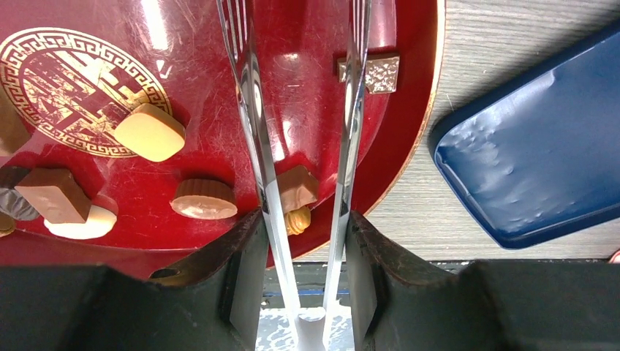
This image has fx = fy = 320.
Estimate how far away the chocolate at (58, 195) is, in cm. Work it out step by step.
Real size ≈ 3.9 cm
Endpoints: (33, 170), (85, 222)
Apparent size = √((85 − 33)² + (222 − 170)²) = 74 px
Depth = focal length × real size ÷ apparent size = 320 × 3.9 ÷ 74 = 16.9 cm
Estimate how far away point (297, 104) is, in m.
0.155
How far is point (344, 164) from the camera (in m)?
0.122
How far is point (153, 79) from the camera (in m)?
0.139
